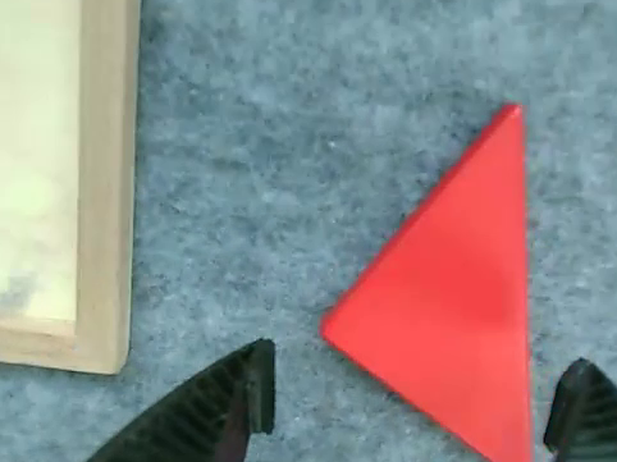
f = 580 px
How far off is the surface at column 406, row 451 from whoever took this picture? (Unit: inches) 6.0
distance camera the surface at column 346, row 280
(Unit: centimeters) 14.3
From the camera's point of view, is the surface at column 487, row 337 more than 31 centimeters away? No.
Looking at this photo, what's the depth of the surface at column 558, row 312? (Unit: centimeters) 14.2
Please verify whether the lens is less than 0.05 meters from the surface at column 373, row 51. No.
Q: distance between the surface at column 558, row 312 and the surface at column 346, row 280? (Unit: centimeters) 5.3
